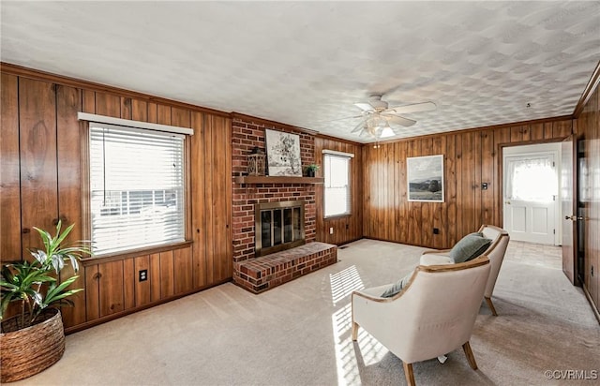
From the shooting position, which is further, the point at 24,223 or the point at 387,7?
the point at 24,223

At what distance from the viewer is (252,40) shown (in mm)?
1847

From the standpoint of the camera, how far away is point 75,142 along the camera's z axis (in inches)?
98.3

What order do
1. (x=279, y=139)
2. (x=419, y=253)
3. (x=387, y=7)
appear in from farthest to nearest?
(x=419, y=253) > (x=279, y=139) > (x=387, y=7)

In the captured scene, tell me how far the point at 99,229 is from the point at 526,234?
6.90m

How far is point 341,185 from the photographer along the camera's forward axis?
5883mm

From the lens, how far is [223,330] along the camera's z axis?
8.17 feet

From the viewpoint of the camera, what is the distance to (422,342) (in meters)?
1.68

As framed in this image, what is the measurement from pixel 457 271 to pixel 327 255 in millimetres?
2912

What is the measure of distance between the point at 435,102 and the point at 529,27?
153 cm

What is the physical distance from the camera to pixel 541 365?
1.95 meters

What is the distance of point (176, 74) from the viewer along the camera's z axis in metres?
2.40

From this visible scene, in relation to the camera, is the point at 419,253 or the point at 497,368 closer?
the point at 497,368

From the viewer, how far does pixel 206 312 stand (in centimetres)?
286

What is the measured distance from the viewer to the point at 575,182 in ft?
10.9

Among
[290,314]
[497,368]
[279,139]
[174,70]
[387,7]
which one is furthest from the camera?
[279,139]

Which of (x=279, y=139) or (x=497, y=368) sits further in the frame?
(x=279, y=139)

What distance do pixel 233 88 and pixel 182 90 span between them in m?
0.54

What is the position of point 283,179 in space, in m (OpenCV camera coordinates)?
(-0.25, -0.21, 4.12)

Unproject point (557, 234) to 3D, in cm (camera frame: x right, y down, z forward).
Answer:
(471, 76, 496)

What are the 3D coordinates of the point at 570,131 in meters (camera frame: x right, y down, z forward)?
(4.07, -0.92, 4.07)

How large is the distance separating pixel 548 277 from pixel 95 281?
5431mm

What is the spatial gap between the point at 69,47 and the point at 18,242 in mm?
1622
